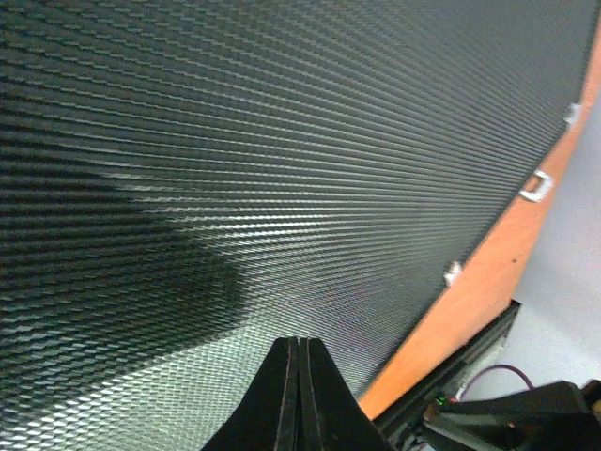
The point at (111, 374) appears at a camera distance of 3.0 inches.
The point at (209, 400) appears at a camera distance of 4.1 inches.
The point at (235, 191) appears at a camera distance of 3.2 inches.
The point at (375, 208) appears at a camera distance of 5.0 inches.
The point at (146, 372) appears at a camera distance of 3.3 inches.
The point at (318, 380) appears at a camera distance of 2.7 inches.
